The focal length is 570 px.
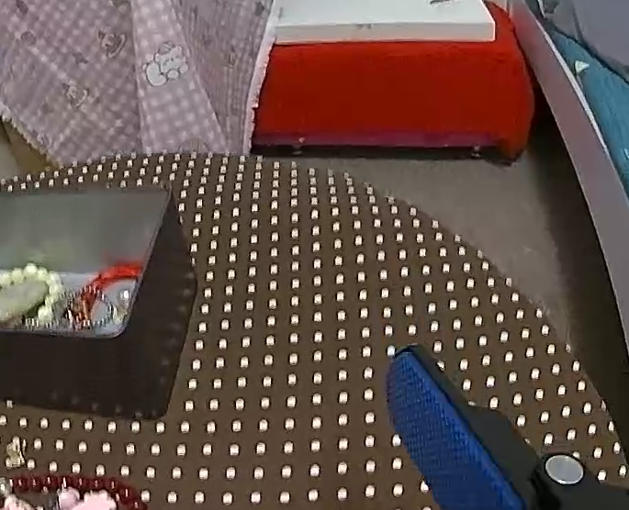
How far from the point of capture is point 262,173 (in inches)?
14.75

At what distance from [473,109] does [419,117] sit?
0.470ft

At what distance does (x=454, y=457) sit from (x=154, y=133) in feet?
2.981

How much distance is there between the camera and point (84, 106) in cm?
98.0

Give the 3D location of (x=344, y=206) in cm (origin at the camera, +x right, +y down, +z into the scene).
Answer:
(1.9, -2.9, 34.5)

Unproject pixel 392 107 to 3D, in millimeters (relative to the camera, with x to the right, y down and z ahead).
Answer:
(205, -357, 1383)

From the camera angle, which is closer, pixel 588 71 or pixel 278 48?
pixel 588 71

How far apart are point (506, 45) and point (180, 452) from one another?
1.291 meters

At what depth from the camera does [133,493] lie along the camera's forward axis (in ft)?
0.732

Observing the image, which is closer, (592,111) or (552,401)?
(552,401)

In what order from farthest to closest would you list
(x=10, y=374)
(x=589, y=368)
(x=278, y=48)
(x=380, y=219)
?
1. (x=278, y=48)
2. (x=589, y=368)
3. (x=380, y=219)
4. (x=10, y=374)

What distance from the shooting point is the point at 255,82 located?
51.40 inches

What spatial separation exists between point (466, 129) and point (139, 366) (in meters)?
1.326

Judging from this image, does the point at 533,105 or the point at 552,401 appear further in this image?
the point at 533,105

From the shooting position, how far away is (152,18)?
823mm

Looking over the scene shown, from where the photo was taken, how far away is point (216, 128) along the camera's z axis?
0.968m

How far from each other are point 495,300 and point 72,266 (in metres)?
0.242

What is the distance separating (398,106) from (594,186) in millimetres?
586

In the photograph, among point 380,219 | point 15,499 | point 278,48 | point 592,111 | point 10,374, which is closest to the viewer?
point 15,499

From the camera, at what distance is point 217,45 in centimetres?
113.7

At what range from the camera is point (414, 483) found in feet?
0.749

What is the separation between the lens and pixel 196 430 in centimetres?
24.9

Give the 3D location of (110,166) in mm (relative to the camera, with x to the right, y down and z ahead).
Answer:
(-151, -66, 399)
